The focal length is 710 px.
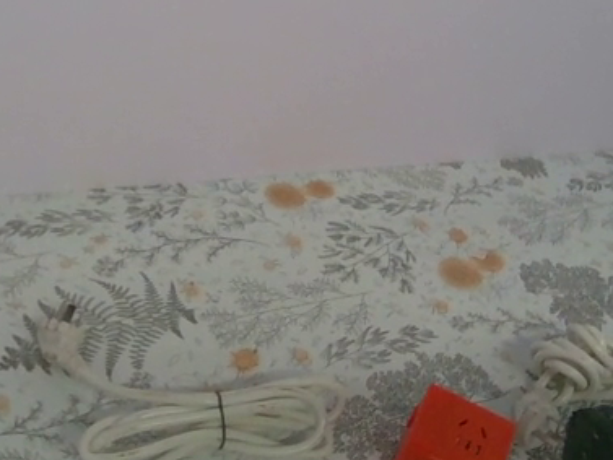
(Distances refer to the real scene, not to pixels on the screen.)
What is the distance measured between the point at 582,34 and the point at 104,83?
0.487 m

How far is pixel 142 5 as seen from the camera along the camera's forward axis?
54.2 cm

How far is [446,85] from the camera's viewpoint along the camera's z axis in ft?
2.375

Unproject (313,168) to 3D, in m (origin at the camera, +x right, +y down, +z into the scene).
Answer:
(0.004, -0.065, 0.741)

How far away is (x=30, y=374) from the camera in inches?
19.40

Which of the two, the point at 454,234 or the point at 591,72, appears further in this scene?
the point at 591,72

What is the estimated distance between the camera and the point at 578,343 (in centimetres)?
58.5

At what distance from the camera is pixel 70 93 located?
0.575 m

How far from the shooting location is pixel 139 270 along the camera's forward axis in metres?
0.591

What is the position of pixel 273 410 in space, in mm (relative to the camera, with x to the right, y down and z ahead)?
(-24, 121, 481)

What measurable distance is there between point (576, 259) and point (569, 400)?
191 mm

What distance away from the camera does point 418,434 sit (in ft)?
1.505

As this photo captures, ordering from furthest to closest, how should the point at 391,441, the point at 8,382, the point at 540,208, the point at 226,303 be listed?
the point at 540,208, the point at 226,303, the point at 391,441, the point at 8,382

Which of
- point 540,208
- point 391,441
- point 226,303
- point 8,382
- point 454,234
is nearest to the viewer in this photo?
point 8,382

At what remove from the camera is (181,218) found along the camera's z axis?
648mm

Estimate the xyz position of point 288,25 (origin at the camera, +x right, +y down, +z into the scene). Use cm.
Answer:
(-1.7, -17.8, 60.6)

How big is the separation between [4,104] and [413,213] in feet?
1.327

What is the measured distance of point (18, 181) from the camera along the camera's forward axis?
0.617 meters

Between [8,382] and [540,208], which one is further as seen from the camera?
[540,208]

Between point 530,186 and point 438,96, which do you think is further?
point 530,186

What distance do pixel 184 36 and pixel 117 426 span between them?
0.318m

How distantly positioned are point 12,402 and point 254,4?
364 millimetres

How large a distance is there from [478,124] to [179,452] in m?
0.497
